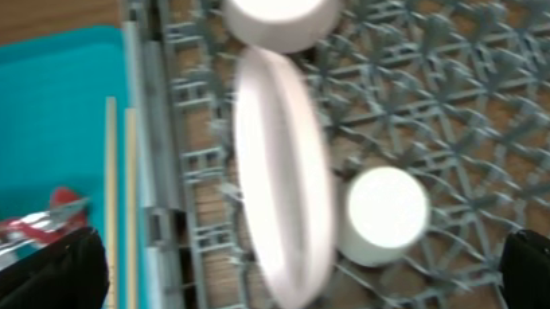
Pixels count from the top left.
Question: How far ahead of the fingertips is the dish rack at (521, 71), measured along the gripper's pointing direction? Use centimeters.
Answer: 34.4 cm more.

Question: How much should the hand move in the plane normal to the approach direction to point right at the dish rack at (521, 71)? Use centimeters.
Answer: Move the gripper 21.9 cm right and 9.1 cm down.

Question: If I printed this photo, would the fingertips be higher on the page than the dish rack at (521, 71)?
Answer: No.

